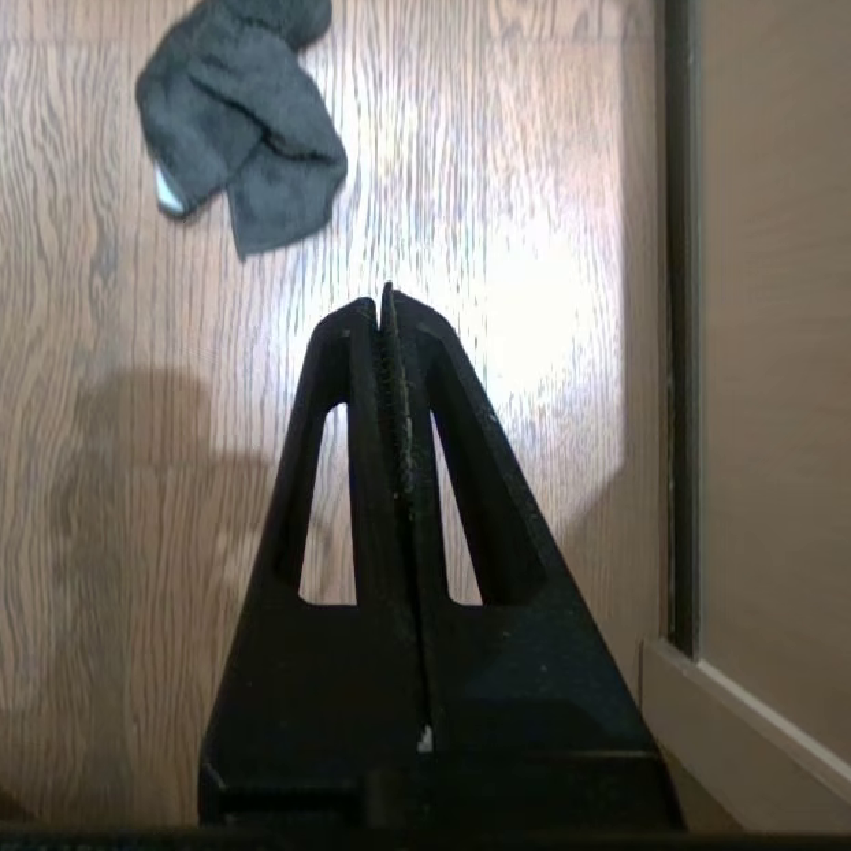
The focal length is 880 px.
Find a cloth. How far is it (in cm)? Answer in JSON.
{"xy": [242, 138], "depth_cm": 58.2}
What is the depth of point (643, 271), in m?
0.61
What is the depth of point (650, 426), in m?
0.61
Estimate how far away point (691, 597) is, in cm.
55.4
